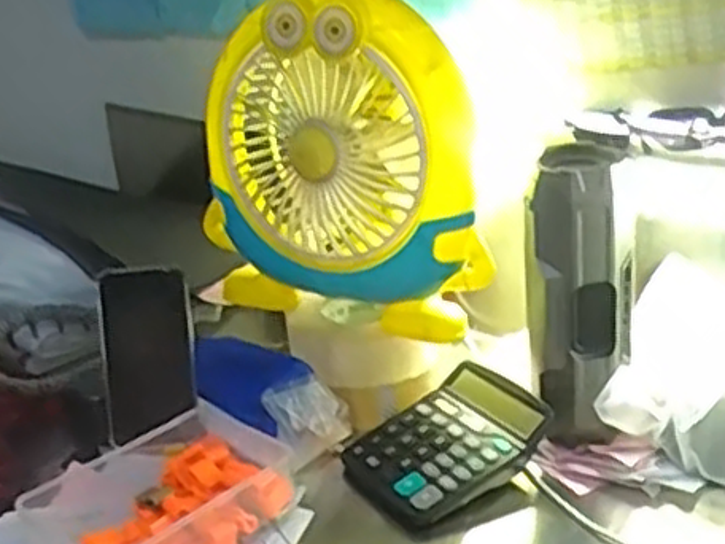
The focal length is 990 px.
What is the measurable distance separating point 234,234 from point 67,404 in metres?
0.201

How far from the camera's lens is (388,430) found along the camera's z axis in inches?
32.13

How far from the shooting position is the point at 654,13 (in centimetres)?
78.8

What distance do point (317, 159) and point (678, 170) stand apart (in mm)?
291

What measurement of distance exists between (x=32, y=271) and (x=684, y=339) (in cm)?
61.5

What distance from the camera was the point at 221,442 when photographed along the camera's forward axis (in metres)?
0.807

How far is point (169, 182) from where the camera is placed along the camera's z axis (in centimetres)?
129.9

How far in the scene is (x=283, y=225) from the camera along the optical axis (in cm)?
83.8

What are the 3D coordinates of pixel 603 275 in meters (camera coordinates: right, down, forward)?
(0.181, 0.003, 0.740)

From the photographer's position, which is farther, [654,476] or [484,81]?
[484,81]

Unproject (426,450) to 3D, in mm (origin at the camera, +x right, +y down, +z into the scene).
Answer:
(51, 142, 783)

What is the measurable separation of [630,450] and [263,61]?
44.0 centimetres

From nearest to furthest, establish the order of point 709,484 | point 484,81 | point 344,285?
1. point 709,484
2. point 344,285
3. point 484,81

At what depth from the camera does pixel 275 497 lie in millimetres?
731

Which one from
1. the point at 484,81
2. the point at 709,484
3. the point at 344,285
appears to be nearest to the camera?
the point at 709,484

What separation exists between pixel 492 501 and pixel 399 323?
0.523 feet

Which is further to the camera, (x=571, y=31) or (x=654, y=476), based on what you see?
(x=571, y=31)

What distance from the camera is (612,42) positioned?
82.8cm

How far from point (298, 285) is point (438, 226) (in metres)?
0.167

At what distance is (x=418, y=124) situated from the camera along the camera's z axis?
2.466 ft

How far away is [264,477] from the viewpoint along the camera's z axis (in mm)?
721

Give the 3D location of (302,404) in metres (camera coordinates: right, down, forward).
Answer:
(-0.048, 0.107, 0.795)

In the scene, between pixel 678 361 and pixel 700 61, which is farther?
pixel 678 361
